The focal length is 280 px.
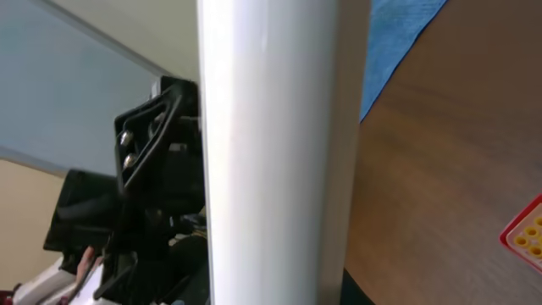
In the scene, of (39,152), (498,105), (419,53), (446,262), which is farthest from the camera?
(39,152)

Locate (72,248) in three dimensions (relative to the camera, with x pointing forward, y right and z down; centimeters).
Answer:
(26.6, -19.0, 9.1)

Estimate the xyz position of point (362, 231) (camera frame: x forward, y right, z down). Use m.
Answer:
(0.352, 0.118, 0.099)

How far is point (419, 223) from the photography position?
0.303 metres

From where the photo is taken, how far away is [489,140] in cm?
28.3

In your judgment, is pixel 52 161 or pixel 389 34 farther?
pixel 52 161

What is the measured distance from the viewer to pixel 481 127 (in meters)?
0.294

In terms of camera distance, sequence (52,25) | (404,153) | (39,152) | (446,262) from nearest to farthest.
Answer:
(446,262) → (404,153) → (52,25) → (39,152)

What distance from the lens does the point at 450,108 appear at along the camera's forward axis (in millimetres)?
327

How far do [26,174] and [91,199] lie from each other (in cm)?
143.5

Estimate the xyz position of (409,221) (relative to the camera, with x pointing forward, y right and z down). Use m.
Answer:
(0.312, 0.158, 0.076)

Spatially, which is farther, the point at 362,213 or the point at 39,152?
the point at 39,152

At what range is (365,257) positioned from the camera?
1.098 feet

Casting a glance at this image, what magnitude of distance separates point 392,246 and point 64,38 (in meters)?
1.553

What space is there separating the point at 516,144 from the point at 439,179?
0.241ft

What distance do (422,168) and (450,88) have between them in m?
0.106

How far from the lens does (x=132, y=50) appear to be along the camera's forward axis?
1376 millimetres

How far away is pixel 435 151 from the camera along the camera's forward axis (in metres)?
0.322

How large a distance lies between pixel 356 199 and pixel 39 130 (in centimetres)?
155.6

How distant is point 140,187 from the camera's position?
0.608ft

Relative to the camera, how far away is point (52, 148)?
53.96 inches

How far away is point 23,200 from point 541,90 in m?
1.779

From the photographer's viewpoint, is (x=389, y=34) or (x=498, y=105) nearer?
(x=498, y=105)
